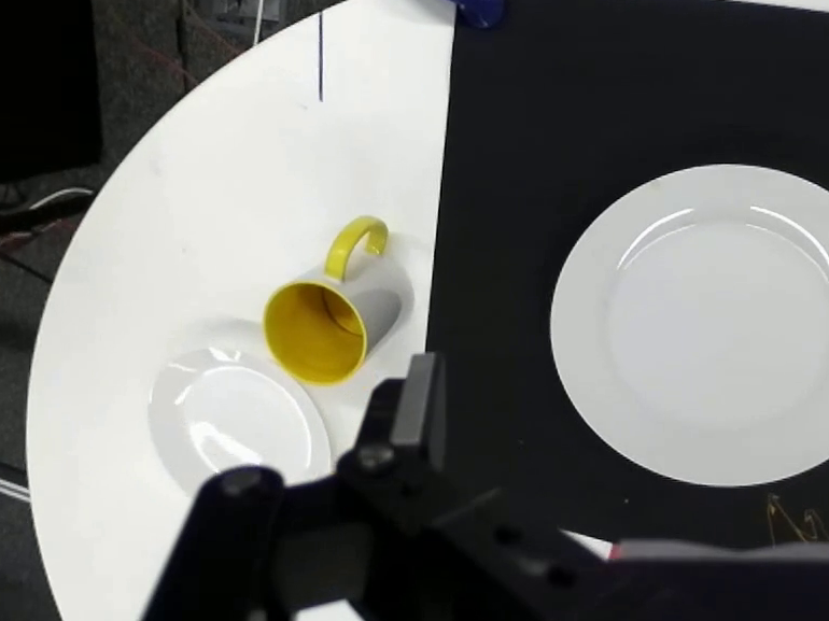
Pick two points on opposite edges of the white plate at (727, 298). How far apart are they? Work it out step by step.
Actual size ~ 24.1 cm
Edges: (633, 460), (814, 185)
Apparent size = sqrt((814 - 633)**2 + (460 - 185)**2) = 329 px
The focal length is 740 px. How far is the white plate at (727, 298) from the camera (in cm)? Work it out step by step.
Distance from the camera = focal length * actual size / apparent size = 740 * 24.1 / 329 = 54.2 cm
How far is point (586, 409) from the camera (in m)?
0.568
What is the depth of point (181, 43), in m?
1.406
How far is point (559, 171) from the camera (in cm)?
54.3
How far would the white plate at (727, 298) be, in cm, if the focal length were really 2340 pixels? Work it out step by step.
Distance from the camera = focal length * actual size / apparent size = 2340 * 24.1 / 329 = 171.4 cm
